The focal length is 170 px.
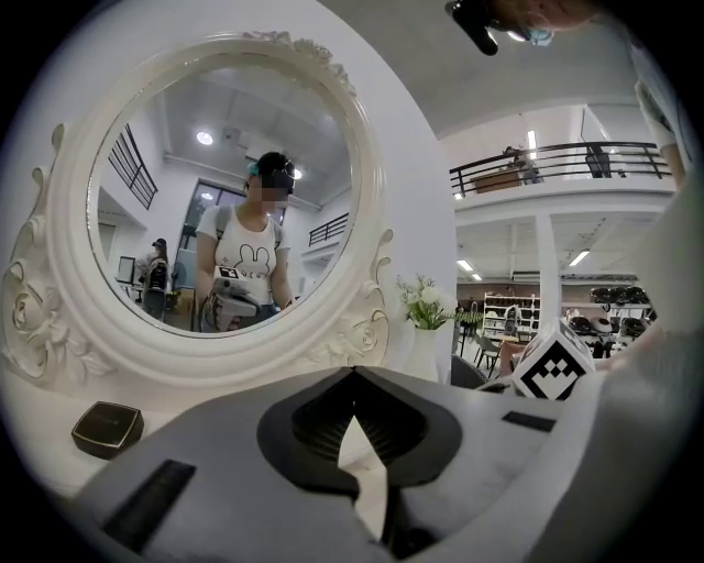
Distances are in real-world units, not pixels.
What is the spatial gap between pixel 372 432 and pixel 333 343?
0.623 ft

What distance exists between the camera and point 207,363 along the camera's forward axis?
13.3 cm

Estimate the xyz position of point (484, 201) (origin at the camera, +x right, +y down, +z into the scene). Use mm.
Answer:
(2213, -1358, 2219)

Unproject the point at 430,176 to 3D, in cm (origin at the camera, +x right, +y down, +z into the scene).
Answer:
(34.5, -47.3, 63.2)

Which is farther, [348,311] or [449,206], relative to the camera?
[449,206]

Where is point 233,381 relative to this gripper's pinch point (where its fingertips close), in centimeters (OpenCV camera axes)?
(-14.8, 6.3, 4.2)

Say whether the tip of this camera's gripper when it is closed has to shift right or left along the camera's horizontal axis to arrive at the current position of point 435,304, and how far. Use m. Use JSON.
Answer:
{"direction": "right", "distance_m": 0.168}

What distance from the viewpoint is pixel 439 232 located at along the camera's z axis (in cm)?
65.1

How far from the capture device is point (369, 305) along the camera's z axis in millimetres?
320

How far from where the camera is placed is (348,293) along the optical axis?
270 millimetres

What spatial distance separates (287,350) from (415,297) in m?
0.28

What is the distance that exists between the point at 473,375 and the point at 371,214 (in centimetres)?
64.0

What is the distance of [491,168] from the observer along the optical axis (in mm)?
2311

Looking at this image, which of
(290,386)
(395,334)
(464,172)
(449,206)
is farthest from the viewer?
(464,172)

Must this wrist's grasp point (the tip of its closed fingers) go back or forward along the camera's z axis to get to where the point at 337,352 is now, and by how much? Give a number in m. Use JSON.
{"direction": "forward", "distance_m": 0.156}

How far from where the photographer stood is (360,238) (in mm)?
303

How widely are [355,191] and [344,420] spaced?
380mm

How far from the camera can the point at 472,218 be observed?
246.2cm

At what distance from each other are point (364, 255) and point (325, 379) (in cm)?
24.0

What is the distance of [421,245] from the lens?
0.51 m

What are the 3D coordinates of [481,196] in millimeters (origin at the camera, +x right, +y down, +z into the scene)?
(2208, -1485, 2269)

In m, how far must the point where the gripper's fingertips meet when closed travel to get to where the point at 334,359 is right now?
0.18

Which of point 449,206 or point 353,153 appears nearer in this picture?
point 353,153

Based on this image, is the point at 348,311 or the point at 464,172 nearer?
the point at 348,311

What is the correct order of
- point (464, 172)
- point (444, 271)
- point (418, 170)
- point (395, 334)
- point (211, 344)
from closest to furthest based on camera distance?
point (211, 344) → point (395, 334) → point (418, 170) → point (444, 271) → point (464, 172)

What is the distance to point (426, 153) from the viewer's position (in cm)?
63.0

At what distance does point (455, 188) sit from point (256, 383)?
397.6 cm
